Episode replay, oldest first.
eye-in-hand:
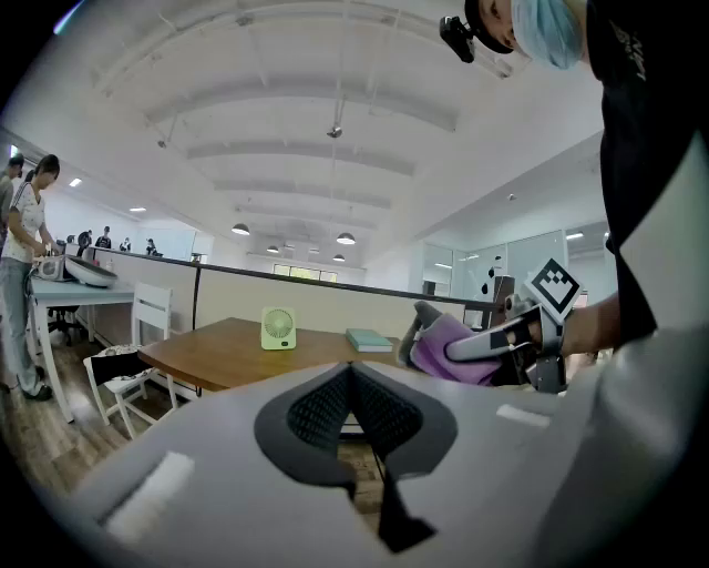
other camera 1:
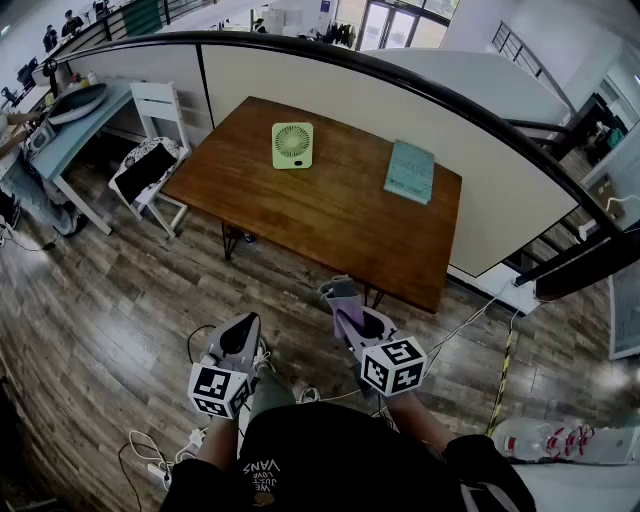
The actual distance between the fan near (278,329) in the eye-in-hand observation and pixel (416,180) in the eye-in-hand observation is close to 3.92 m.
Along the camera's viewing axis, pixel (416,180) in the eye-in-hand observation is 3.19 m out.
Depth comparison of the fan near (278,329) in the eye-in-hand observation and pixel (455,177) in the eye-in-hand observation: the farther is pixel (455,177) in the eye-in-hand observation.
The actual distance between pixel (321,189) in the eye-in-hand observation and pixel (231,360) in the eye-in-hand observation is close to 4.65 m.
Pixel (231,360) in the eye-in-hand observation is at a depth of 0.42 m.
